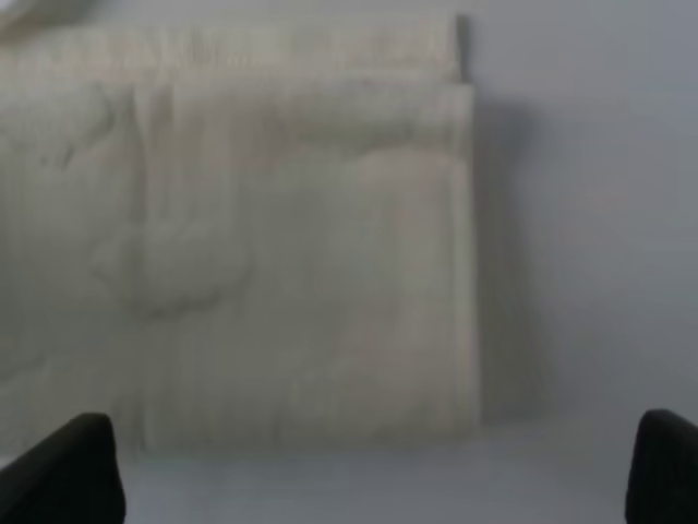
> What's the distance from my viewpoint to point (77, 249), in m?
about 0.213 m
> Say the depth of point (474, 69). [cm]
about 21.0 cm
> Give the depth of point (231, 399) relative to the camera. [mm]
about 213 mm
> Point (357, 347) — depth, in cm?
about 21.1 cm
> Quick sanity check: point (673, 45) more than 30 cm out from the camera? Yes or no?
no
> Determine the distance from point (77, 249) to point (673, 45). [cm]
about 19.7 cm
